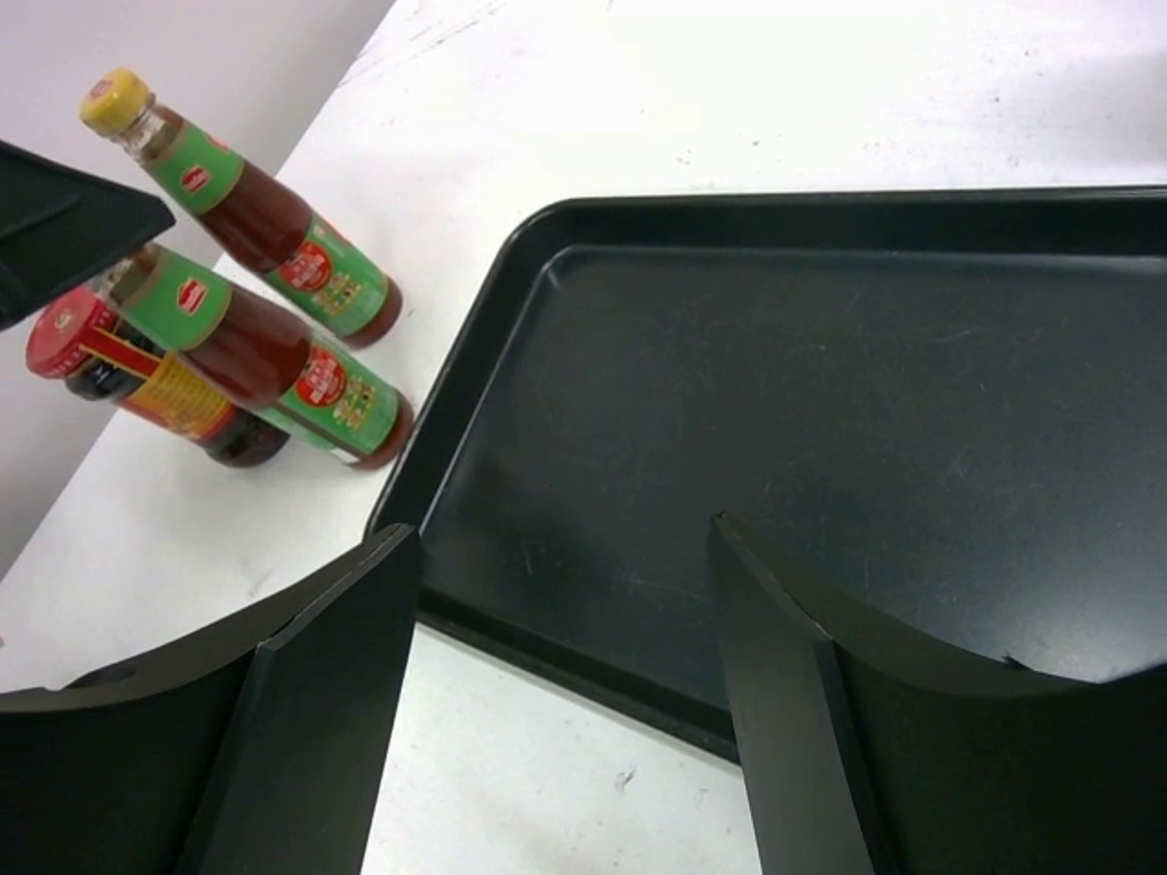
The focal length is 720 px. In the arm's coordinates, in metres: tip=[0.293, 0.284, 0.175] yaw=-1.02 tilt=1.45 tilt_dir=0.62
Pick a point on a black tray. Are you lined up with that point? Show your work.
Black tray: pixel (914, 383)
Going straight down, the gripper lands at: (764, 689)
Error right in the image ≈ 0.079 m
Error up in the image ≈ 0.110 m
Image right, in the arm's axes = (cos(yaw), sin(yaw)) = (cos(-1.02), sin(-1.02)) = (0.523, -0.852)
Image up, in the arm's axes = (-sin(yaw), cos(yaw)) = (0.852, 0.523)
Move = error right × image right + error up × image up = 0.079 × (0.523, -0.852) + 0.110 × (0.852, 0.523) = (0.135, -0.010) m
New position = tip + move = (0.293, 0.284) + (0.135, -0.010) = (0.428, 0.274) m
Distance to move = √(0.135² + (-0.010)²) = 0.135 m
Lined up (within 0.02 m)? 0.135 ≥ 0.02, so no
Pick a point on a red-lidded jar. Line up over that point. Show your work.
Red-lidded jar: pixel (82, 345)
Going straight down, the gripper lands at: (764, 689)
Error right in the image ≈ -0.291 m
Error up in the image ≈ 0.174 m
Image right, in the arm's axes = (cos(yaw), sin(yaw)) = (cos(-1.02), sin(-1.02)) = (0.523, -0.852)
Image up, in the arm's axes = (-sin(yaw), cos(yaw)) = (0.852, 0.523)
Move = error right × image right + error up × image up = -0.291 × (0.523, -0.852) + 0.174 × (0.852, 0.523) = (-0.004, 0.339) m
New position = tip + move = (0.293, 0.284) + (-0.004, 0.339) = (0.289, 0.623) m
Distance to move = √((-0.004)² + 0.339²) = 0.339 m
Lined up before moving (within 0.02 m)? 0.339 ≥ 0.02, so no
